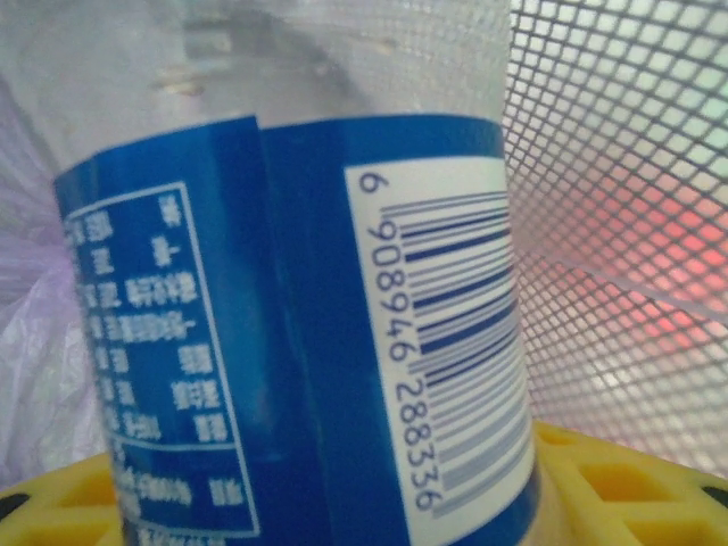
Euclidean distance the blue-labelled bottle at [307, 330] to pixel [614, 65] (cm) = 19.9
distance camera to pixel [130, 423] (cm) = 5.6
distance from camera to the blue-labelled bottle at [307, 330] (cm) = 5.3
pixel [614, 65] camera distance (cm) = 18.6
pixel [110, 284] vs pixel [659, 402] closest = pixel [110, 284]
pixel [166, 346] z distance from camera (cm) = 5.4
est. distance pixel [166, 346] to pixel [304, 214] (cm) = 2.3
